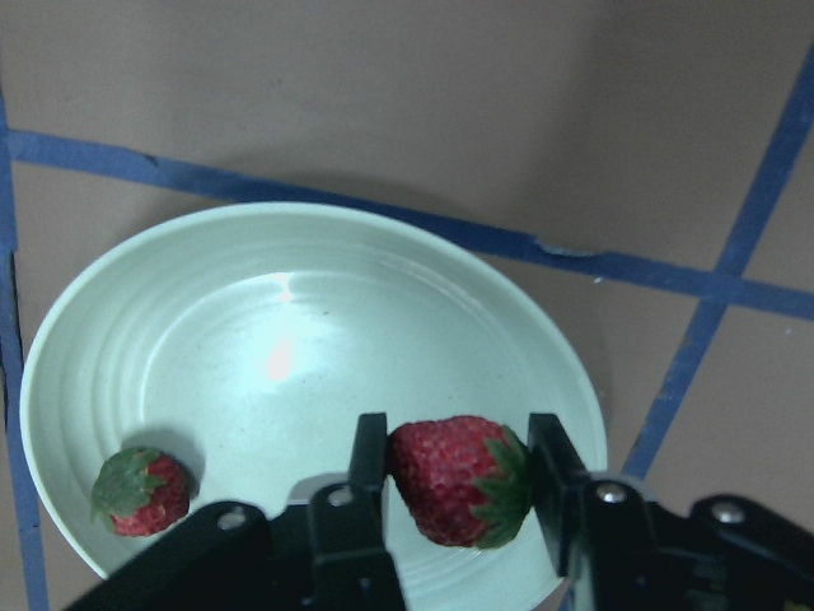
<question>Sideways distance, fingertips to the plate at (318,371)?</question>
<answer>Left: 4.7 cm.</answer>
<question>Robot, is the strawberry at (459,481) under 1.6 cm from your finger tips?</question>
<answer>No.</answer>
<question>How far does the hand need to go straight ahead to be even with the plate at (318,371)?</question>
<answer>5.0 cm.</answer>
